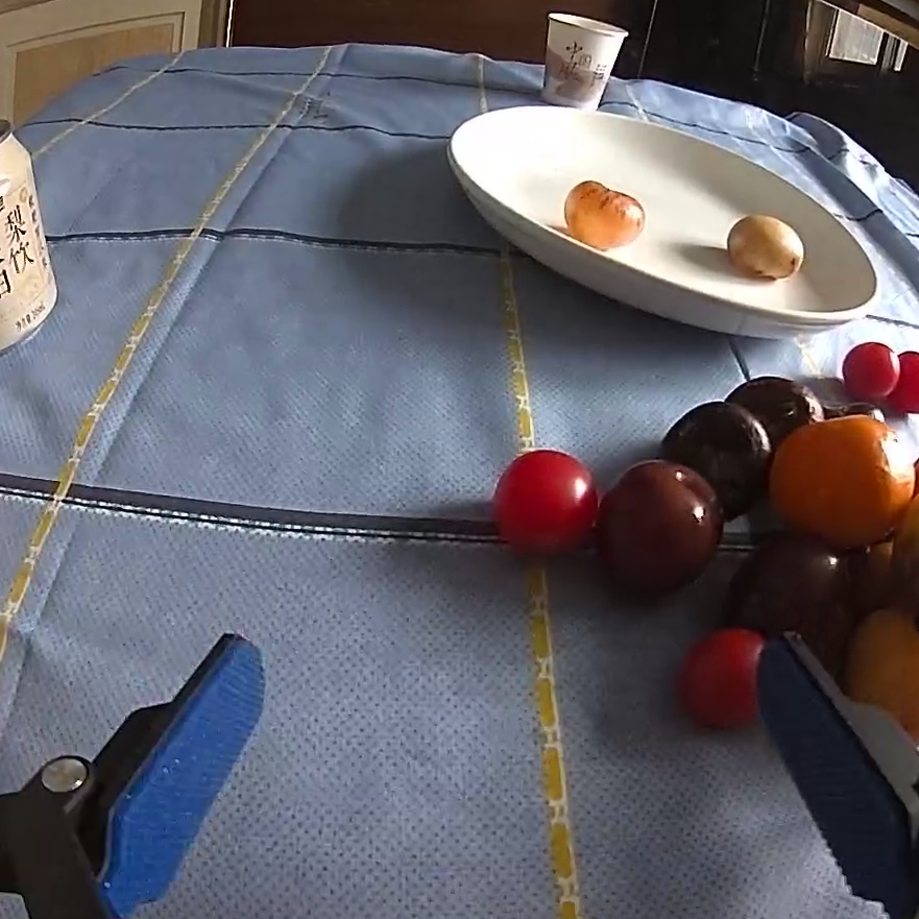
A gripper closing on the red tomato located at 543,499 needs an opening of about 0.030 metres.
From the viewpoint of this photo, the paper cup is 0.463 metres away.
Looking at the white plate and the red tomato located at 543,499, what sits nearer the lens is the red tomato.
